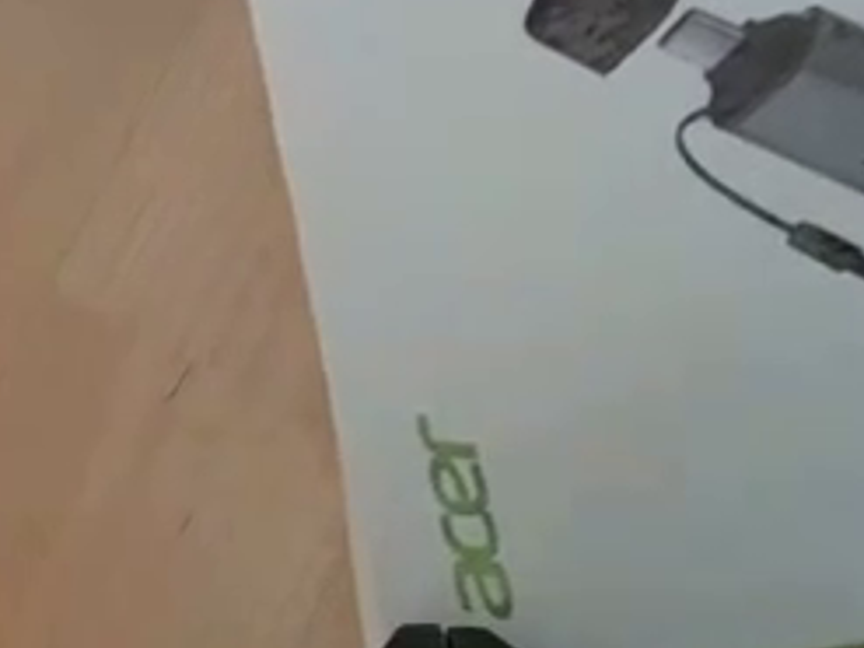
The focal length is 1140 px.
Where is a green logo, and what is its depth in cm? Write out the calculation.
Location: (452, 457)
Opposite edges: (448, 443), (491, 613)
Apparent size = sqrt((491 - 448)**2 + (613 - 443)**2) = 175 px
Actual size ~ 1.6 cm
Distance from the camera = focal length * actual size / apparent size = 1140 * 1.6 / 175 = 10.4 cm
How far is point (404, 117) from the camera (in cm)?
10.9
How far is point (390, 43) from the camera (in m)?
0.110
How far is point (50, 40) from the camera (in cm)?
13.7
